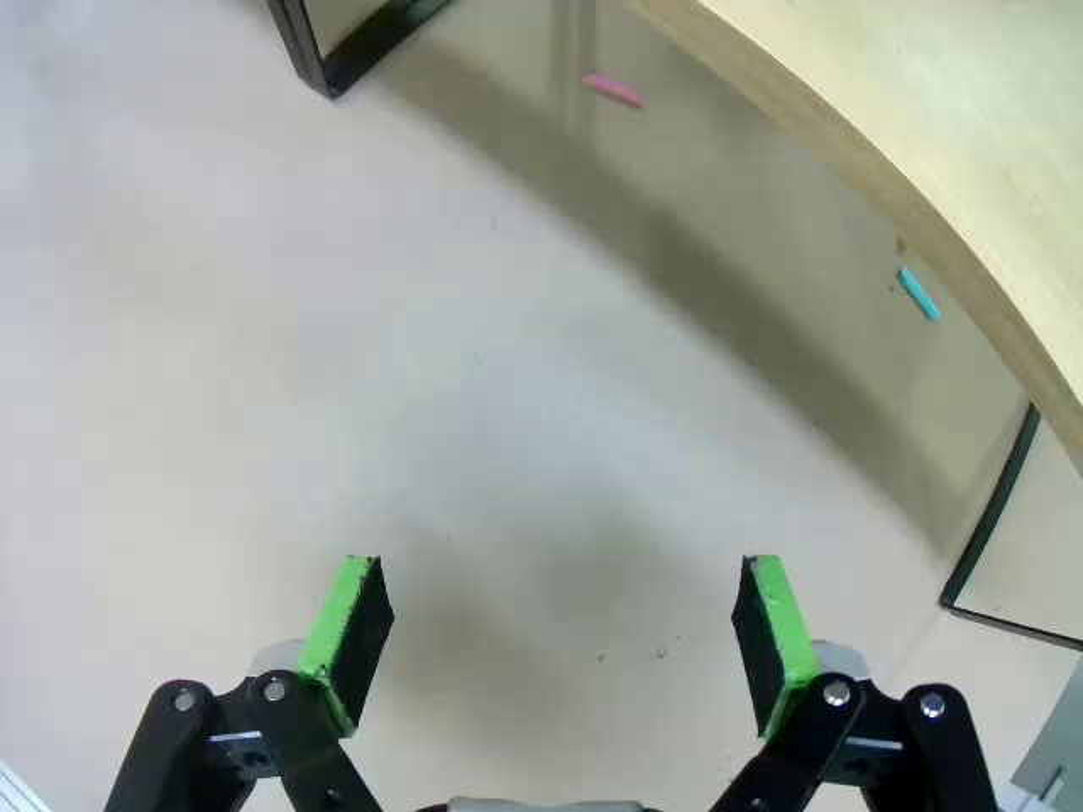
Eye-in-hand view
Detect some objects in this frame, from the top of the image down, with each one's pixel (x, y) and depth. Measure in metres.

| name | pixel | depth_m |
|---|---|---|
| pink chalk stick | [601, 83] | 0.256 |
| blue chalk stick | [906, 276] | 0.269 |

